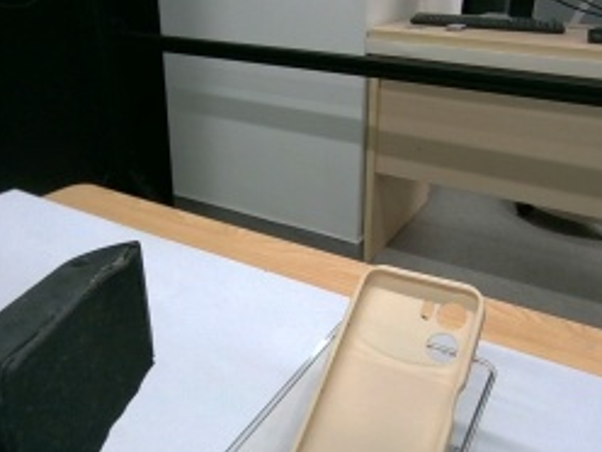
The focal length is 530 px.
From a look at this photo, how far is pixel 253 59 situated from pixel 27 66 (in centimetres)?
65.6

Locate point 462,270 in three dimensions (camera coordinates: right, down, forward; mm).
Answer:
(541, 150, 1722)

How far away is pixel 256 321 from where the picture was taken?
1.497 ft

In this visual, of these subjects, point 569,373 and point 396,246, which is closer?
point 569,373

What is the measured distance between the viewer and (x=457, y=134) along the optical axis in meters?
1.44

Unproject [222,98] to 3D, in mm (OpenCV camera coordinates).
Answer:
(-261, -431, 1808)

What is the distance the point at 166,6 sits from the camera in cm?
176.0

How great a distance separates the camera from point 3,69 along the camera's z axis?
4.779 feet

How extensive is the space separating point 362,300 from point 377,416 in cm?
7.4

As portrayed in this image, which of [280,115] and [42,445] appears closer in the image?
[42,445]

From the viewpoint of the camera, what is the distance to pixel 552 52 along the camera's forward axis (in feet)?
3.92

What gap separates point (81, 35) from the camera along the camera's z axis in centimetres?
154.8

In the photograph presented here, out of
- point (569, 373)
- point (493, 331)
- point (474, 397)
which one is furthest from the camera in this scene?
point (493, 331)

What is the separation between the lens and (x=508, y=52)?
4.034ft

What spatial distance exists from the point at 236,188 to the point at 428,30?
0.88m

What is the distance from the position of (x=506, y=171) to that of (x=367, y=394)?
1.24m

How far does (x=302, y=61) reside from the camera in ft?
4.04

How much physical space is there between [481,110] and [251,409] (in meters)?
1.21

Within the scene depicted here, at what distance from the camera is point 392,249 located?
1865 mm

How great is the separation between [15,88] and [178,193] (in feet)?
2.43

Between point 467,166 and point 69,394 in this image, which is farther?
point 467,166

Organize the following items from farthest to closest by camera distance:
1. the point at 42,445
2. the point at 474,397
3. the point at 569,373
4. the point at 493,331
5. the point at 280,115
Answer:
the point at 280,115, the point at 493,331, the point at 569,373, the point at 474,397, the point at 42,445

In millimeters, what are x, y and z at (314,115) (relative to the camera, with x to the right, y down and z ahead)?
(45, -341, 1634)
